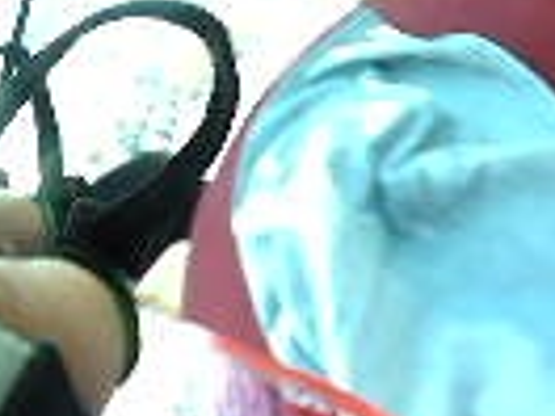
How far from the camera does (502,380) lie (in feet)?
0.468

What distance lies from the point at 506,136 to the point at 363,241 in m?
0.137

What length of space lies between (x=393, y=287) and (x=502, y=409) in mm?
109

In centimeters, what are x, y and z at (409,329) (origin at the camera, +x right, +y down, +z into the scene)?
(8.4, 7.8, 20.1)

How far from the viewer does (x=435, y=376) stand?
0.569 ft

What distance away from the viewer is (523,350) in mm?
144

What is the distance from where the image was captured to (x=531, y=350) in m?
0.141

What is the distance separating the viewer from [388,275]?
0.224 metres

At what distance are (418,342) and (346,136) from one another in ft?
0.559

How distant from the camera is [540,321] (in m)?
0.149

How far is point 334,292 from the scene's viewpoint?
0.219 m

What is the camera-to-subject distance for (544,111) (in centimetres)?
21.2

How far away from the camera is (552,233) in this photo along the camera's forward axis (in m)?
0.158

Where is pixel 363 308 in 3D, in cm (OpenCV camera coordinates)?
(5.5, 6.5, 21.3)

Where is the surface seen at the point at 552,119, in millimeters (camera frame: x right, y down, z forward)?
(197, -84, 204)

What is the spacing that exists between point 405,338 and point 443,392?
0.045m
